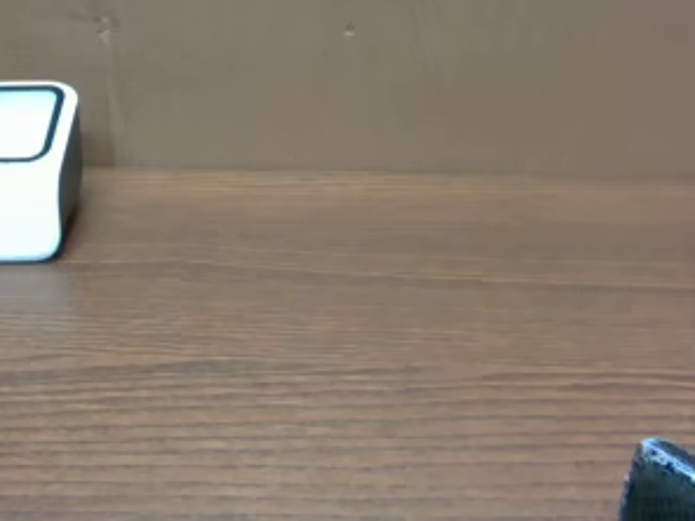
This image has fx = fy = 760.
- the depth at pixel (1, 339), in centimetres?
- approx. 41.3 cm
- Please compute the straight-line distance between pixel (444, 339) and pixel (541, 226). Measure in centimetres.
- approx. 16.2 cm
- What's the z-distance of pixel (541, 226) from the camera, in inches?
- approx. 22.0 in
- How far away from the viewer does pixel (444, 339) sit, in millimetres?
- approx. 436 mm
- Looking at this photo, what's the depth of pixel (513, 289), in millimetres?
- approx. 484 mm
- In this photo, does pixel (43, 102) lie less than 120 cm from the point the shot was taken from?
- yes
